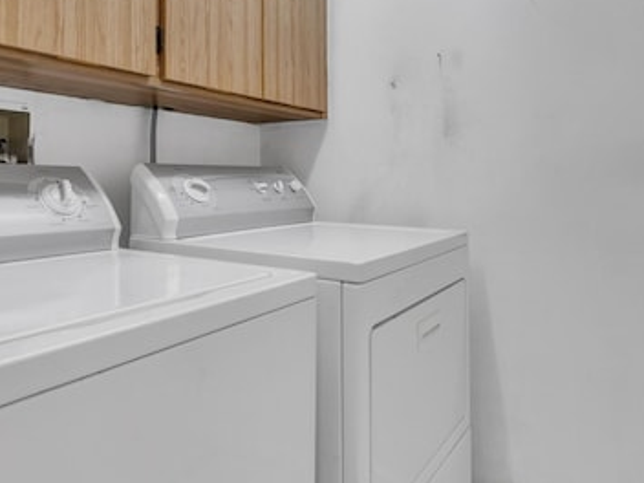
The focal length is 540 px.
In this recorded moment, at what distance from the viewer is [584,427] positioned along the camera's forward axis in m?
1.71

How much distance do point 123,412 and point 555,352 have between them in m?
1.45

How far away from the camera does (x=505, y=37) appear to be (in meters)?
1.69

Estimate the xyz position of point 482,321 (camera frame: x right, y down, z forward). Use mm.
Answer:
(515, 250, 1827)

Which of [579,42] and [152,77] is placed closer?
[152,77]

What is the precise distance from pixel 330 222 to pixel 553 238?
29.7 inches

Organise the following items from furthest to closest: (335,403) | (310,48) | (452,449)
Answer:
1. (310,48)
2. (452,449)
3. (335,403)

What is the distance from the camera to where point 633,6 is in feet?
5.00

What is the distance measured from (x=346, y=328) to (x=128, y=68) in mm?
757

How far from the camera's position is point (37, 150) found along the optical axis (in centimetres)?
136

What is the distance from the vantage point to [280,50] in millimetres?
1700

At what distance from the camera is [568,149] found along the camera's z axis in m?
1.64

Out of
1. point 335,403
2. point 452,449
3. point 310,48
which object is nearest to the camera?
point 335,403

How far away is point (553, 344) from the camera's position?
1.73 m

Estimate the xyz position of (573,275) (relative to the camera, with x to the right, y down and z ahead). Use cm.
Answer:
(75, 9, 168)

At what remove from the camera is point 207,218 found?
1.44 meters

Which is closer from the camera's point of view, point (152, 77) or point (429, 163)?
point (152, 77)

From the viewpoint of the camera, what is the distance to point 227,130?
202cm

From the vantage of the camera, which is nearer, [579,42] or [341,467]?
[341,467]

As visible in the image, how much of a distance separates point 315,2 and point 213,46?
66 cm

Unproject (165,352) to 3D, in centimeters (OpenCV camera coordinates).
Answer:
(-20, 14, 68)

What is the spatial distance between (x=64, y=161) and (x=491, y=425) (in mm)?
1541

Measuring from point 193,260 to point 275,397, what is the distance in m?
0.38
